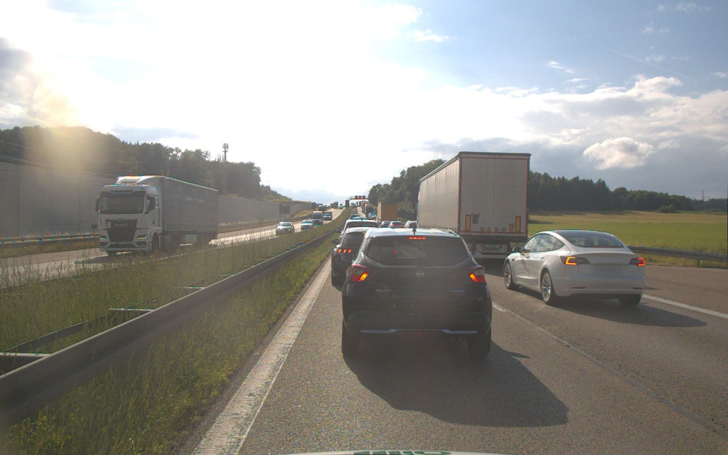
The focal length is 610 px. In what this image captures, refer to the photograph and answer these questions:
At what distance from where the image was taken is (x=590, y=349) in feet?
25.2

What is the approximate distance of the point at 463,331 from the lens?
260 inches

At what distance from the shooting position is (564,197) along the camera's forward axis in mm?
21828

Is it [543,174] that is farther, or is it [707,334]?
[543,174]

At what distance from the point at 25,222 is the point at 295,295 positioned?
4117 centimetres

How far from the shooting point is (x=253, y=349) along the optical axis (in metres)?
7.51

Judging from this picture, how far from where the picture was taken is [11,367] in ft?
11.8

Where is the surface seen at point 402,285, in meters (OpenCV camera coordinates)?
(0.36, 0.65, 6.75)

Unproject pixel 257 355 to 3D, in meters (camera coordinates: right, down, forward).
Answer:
(-1.33, 1.49, 7.27)

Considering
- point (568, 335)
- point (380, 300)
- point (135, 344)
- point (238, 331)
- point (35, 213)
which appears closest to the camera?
point (135, 344)

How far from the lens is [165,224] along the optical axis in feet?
112

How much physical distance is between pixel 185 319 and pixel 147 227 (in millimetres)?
27595

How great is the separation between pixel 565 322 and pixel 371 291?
172 inches

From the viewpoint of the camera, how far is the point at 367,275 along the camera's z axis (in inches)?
269

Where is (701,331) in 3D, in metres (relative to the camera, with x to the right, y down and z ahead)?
(4.90, 1.52, 9.05)

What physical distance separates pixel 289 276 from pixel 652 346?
7.89 metres

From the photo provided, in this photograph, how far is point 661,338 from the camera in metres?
8.60

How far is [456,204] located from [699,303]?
11.1 m

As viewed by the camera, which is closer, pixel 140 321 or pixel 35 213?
pixel 140 321

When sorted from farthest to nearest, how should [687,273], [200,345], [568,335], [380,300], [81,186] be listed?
[81,186]
[687,273]
[568,335]
[380,300]
[200,345]

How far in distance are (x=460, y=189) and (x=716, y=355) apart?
574 inches

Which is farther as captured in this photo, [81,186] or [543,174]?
[81,186]

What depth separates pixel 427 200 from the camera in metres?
32.3
